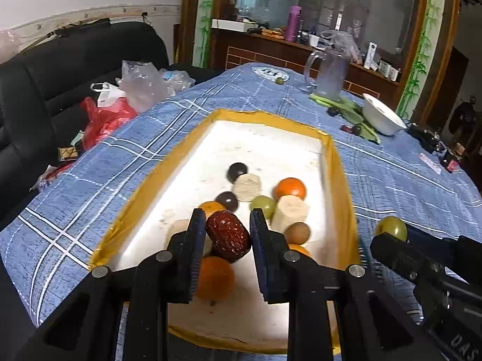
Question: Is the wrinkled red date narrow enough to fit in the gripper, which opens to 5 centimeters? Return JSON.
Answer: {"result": true}

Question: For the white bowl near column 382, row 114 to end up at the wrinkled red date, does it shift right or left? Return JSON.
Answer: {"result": "left"}

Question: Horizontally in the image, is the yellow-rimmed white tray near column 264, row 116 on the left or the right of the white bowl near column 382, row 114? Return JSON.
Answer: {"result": "left"}

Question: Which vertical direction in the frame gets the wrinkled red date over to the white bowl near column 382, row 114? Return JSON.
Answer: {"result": "up"}

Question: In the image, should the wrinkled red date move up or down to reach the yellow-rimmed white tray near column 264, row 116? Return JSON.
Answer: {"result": "up"}

